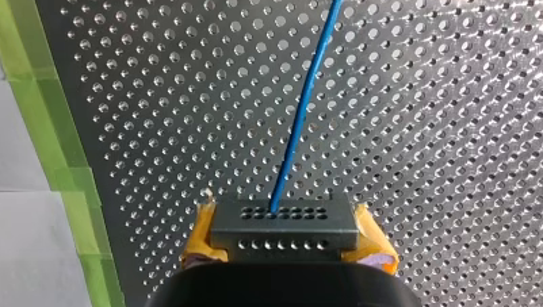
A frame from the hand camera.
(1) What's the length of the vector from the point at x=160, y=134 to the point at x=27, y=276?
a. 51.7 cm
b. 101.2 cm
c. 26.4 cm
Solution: c
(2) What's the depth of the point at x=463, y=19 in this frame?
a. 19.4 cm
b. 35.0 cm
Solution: b
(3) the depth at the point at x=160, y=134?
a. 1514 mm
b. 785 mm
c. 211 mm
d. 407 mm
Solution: d
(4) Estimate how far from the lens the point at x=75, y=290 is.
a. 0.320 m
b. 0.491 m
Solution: b
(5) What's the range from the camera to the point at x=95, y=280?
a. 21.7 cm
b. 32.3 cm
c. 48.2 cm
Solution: c
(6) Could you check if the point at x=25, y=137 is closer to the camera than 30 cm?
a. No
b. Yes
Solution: a
